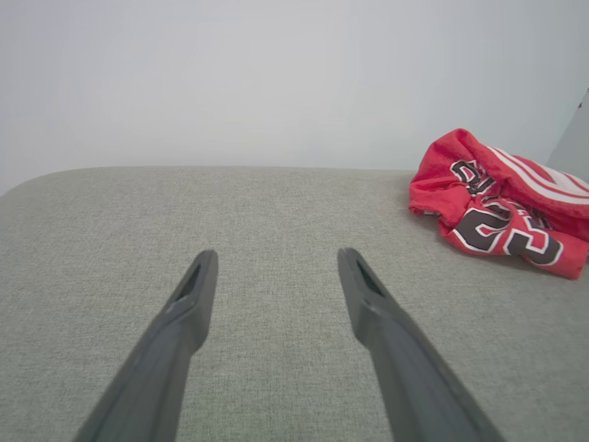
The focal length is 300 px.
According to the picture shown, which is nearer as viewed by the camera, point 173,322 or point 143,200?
point 173,322

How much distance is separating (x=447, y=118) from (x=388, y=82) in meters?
0.150

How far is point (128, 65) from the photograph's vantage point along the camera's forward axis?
0.478m

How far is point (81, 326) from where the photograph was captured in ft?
0.673

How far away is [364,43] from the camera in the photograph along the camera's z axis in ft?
1.649

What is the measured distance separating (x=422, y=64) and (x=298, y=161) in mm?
281

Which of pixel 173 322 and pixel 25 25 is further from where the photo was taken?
pixel 25 25

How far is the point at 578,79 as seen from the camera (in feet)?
1.959

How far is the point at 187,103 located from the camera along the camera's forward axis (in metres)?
0.527

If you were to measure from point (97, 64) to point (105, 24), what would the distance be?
69mm

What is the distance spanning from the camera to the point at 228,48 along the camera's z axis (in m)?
0.480

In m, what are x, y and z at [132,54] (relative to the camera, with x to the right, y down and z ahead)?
(-0.265, -0.273, 0.469)

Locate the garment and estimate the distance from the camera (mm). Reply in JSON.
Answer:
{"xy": [508, 209], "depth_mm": 275}

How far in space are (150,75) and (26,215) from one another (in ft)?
1.007

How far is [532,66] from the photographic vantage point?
56.6 cm

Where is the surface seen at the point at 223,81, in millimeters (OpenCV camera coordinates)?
(-125, -242, 513)

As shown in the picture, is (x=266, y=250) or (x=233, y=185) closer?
(x=266, y=250)

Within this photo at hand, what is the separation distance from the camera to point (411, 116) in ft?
1.930
